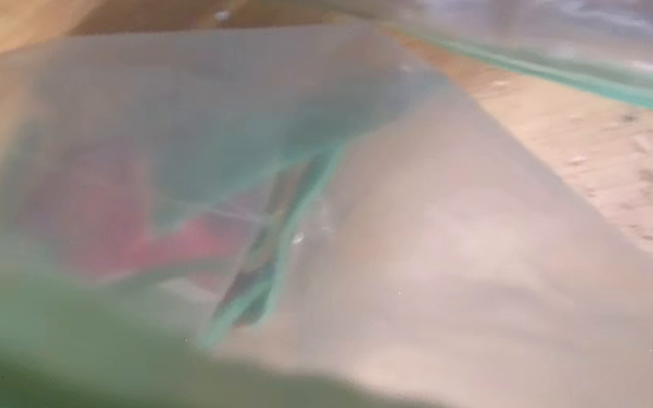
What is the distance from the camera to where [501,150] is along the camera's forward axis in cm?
19.6

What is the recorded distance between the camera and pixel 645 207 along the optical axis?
0.193 m

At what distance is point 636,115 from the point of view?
0.601ft

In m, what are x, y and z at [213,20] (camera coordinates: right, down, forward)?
(-0.046, -0.070, 0.206)

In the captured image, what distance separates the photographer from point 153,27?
8.39 inches

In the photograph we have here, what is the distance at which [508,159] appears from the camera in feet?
0.647

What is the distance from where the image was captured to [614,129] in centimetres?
18.6

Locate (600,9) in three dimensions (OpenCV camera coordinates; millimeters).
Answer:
(64, -45, 143)

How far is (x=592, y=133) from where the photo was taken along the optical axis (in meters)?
0.188

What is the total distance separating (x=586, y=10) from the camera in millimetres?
144

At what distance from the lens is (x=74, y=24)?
22.4 cm
